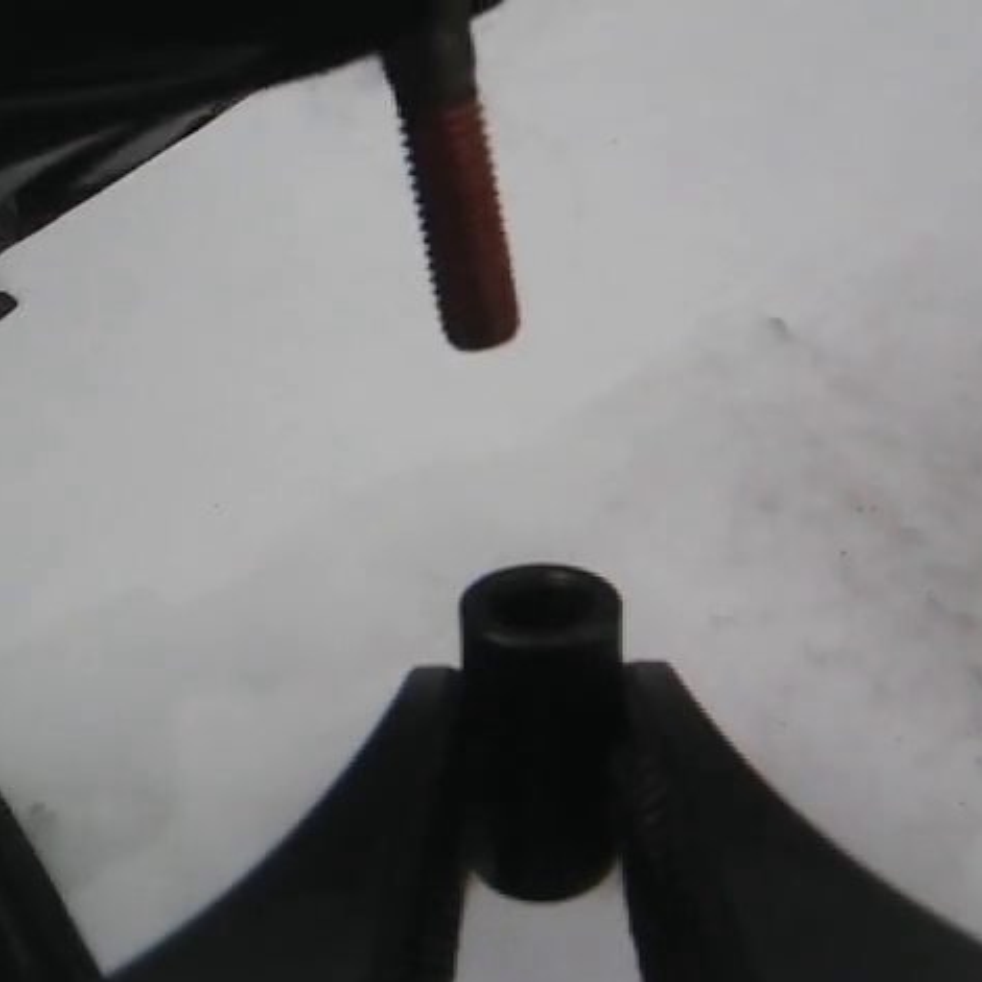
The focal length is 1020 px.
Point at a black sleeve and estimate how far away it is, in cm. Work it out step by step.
Position in the image: (544, 721)
Endpoints: (542, 565), (542, 901)
Size in pixels = 901 - 565 = 336 px
Actual size ≈ 3.7 cm
Distance from the camera = focal length * actual size / size in pixels = 1020 * 3.7 / 336 = 11.2 cm
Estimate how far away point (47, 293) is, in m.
0.551
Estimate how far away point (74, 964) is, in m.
0.292
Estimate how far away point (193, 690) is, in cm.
35.1
